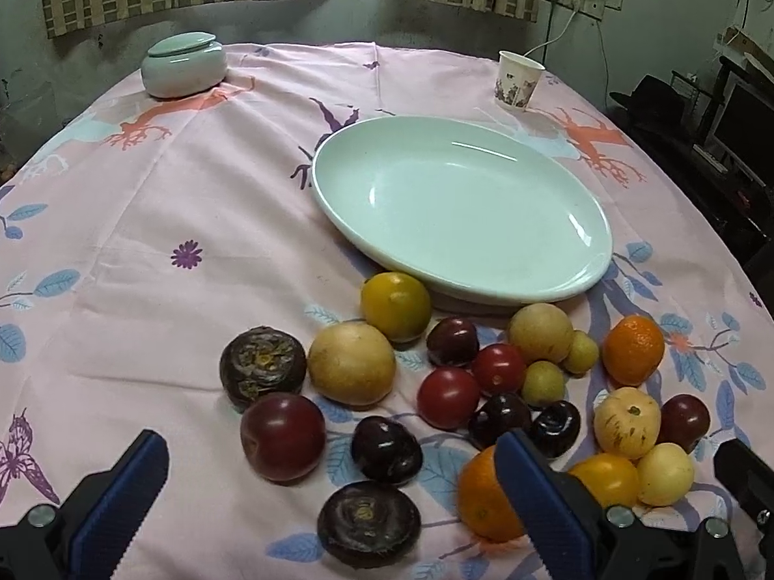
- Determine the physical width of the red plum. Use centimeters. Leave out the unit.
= 3.8
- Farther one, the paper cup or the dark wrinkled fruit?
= paper cup
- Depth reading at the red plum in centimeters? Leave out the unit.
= 16.3
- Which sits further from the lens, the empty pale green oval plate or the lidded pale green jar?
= lidded pale green jar
